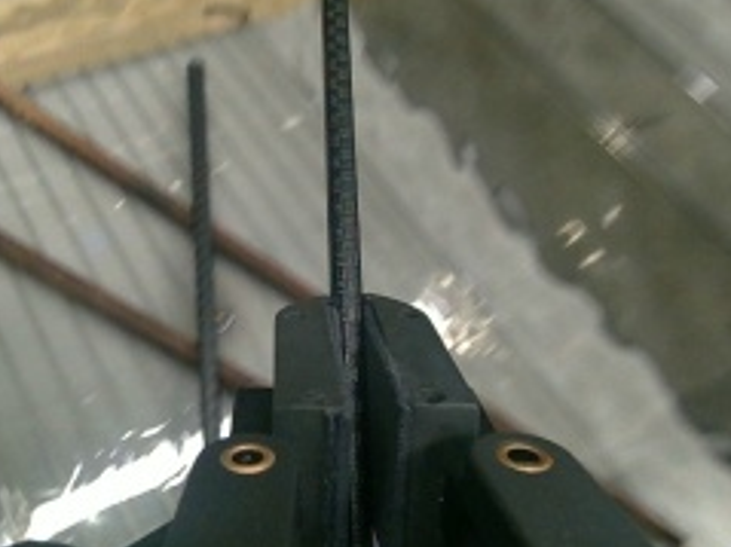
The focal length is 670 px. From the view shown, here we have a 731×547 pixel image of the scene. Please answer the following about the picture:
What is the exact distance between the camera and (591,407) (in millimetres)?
202

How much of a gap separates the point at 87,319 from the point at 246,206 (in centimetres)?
6.3

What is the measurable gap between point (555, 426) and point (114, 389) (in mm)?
124

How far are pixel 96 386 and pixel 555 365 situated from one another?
0.134 meters

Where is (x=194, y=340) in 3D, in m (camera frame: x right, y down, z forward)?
(-0.049, 0.019, 0.184)

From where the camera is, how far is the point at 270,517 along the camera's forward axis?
6.0cm

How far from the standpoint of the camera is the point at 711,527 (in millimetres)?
190

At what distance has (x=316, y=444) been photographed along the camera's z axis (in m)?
0.077

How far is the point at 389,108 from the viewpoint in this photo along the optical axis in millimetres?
233

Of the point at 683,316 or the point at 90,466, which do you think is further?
the point at 683,316

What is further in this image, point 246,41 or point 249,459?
point 246,41

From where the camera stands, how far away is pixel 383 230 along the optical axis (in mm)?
220

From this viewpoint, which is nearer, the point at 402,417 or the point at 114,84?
the point at 402,417

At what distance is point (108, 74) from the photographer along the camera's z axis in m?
0.233

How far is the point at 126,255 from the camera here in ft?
0.639

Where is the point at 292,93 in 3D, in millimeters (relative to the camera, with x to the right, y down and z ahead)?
(-27, -66, 244)

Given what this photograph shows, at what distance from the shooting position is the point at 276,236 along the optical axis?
21.0cm

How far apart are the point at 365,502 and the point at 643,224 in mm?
194

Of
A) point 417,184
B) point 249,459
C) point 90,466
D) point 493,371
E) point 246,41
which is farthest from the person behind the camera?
point 246,41

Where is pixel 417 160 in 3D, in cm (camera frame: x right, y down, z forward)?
(1.7, -3.8, 23.0)

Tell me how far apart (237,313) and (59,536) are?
7.6 centimetres

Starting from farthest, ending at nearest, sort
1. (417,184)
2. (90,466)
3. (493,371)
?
1. (417,184)
2. (493,371)
3. (90,466)
